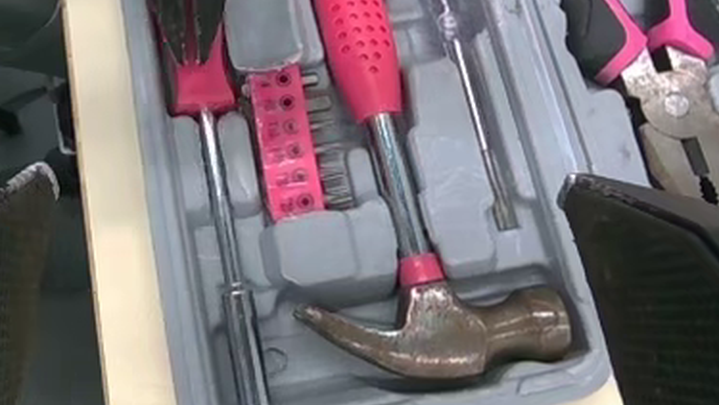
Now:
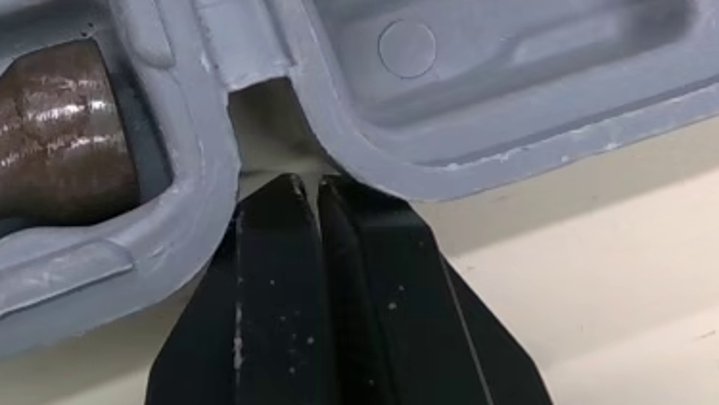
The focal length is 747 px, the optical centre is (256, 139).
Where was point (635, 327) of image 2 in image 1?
out of view
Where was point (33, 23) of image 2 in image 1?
[521, 274]
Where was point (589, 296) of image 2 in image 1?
out of view
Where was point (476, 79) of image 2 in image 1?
hidden
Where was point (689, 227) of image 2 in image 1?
out of view
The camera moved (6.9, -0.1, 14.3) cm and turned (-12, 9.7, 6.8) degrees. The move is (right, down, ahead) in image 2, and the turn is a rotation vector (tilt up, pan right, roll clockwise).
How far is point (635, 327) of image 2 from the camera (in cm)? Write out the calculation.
In image 1: out of view, so can't triangulate
Estimated depth ≈ 10.8 cm
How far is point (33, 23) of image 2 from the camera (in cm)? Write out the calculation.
In image 1: (521, 274)
Lens distortion: small
With the camera's turn undone = (521, 274) rotated by (12, -9.7, -6.8) degrees = (387, 91)
Parallax in x = 387 - 33 = 354 px
Pixels from centre = 387 - 256 = 131 px
Depth = (focal length · move right - pixels from centre · move ahead) / parallax = (747 · 6.9 - 131 · 14.3) / 354 = (5154.3 - 1873.3) / 354 = 3281 / 354 = 9.3 cm
